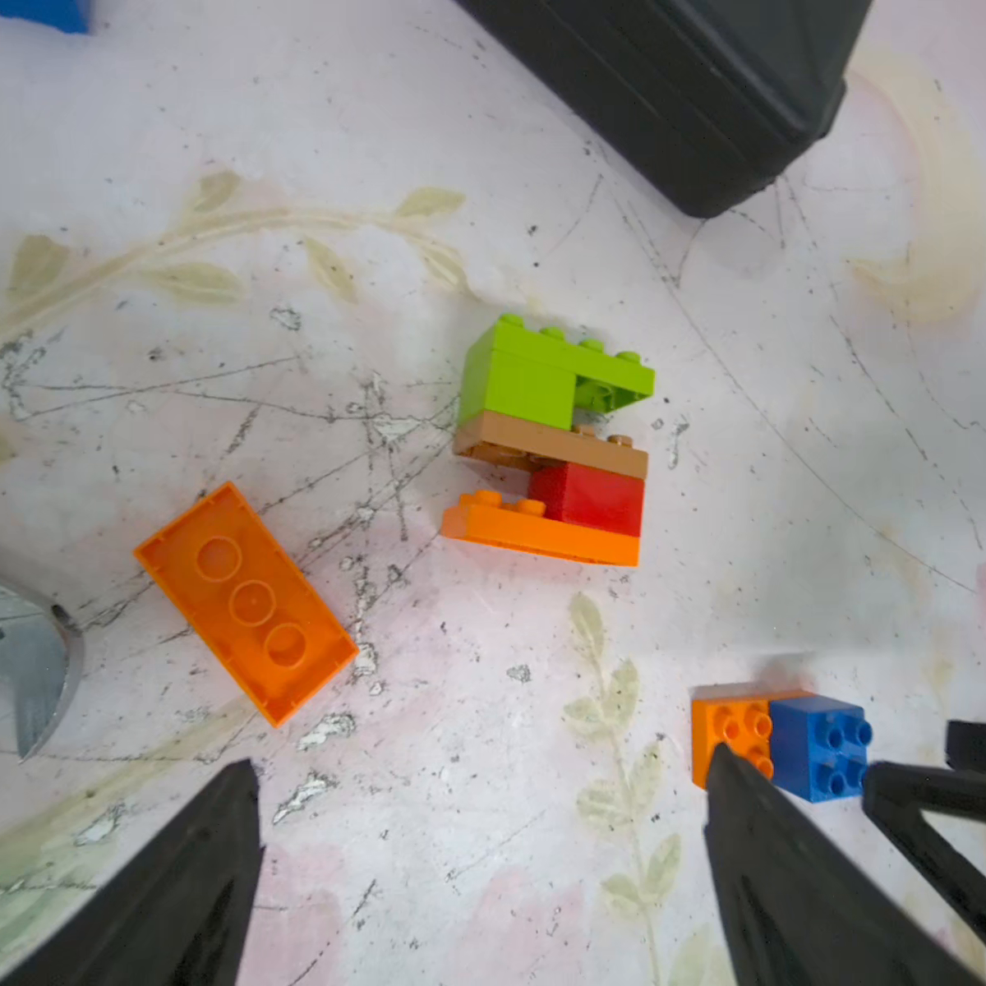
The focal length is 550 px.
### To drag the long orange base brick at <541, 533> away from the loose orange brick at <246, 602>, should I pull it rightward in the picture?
yes

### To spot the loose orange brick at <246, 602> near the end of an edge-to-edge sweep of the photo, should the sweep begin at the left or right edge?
right

